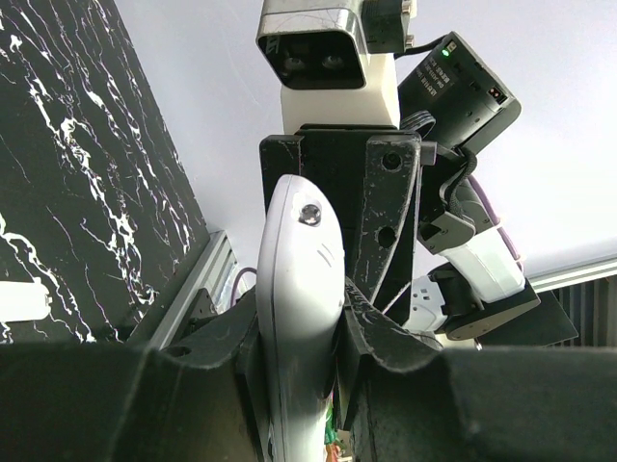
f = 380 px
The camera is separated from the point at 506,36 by 63.2 centimetres.
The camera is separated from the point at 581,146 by 70.5 centimetres.
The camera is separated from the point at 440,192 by 27.2 centimetres.
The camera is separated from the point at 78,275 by 33.2 centimetres.
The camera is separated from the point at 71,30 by 42.2 centimetres.
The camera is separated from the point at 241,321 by 9.3 centimetres.
